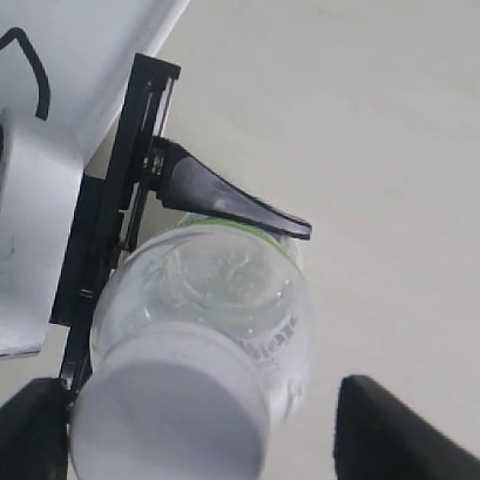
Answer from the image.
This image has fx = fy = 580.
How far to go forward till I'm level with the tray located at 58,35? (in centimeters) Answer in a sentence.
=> The gripper's remaining advance to be level with the tray located at 58,35 is 27 cm.
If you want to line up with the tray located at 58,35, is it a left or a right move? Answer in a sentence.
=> Measured against the claw, the tray located at 58,35 lies left.
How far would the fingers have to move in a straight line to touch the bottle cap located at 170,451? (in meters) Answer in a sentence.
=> The bottle cap located at 170,451 is located 0.01 m from the end effector's fingertips.
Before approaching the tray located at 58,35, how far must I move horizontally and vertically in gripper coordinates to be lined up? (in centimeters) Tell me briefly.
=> You'd move 8 cm left and 8 cm up.
